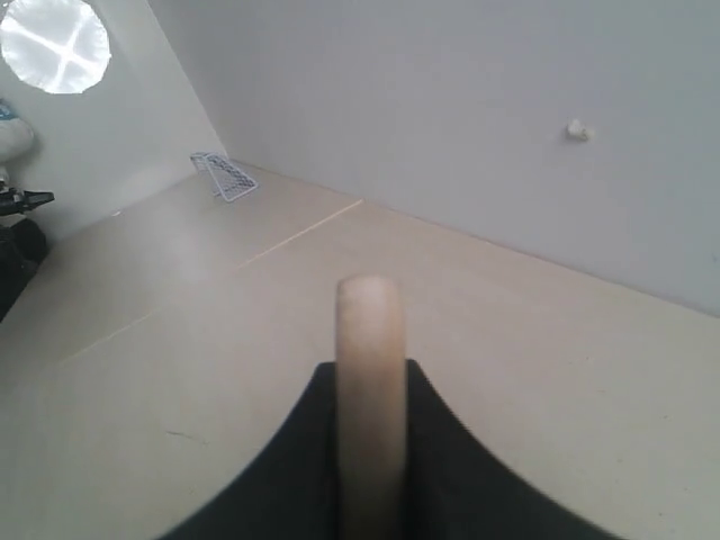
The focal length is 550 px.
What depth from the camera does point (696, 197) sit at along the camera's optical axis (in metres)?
0.329

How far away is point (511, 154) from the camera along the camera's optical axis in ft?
1.560

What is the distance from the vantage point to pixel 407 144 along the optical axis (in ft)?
2.130

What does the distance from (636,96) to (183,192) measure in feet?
5.370

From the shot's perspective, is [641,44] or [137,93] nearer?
[641,44]

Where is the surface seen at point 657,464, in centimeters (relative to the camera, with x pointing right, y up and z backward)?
(15.2, -10.9, -28.3)

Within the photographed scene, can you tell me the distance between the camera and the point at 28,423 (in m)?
0.649

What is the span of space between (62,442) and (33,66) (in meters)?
1.745

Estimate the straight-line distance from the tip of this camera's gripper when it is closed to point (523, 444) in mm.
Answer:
244

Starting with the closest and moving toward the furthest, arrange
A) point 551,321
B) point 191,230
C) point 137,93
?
point 551,321 < point 191,230 < point 137,93

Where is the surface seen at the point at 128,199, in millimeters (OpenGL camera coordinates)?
(-858, 183, -2092)

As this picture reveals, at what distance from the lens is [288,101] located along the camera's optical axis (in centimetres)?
102.4

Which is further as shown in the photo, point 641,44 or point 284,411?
point 284,411

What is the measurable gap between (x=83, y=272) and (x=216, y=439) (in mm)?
982

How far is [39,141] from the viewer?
193.4cm

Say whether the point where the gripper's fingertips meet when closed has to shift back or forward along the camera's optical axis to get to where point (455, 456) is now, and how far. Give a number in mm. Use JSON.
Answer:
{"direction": "back", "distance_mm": 36}

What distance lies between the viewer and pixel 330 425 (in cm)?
9.7

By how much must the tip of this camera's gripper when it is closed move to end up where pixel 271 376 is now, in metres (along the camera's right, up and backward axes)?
(-0.082, -0.086, -0.398)

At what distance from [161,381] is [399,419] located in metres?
0.572

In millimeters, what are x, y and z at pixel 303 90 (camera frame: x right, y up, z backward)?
(-89, 258, -907)

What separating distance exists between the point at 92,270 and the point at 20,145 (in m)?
0.810

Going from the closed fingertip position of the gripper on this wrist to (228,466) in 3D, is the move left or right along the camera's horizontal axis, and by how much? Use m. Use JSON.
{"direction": "left", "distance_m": 0.100}

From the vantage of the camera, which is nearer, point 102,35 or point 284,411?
point 284,411

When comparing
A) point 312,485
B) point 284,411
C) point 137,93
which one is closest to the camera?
point 312,485

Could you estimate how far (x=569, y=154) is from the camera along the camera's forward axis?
40.9cm

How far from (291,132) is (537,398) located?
85.0 centimetres

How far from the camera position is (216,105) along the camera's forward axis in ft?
6.012
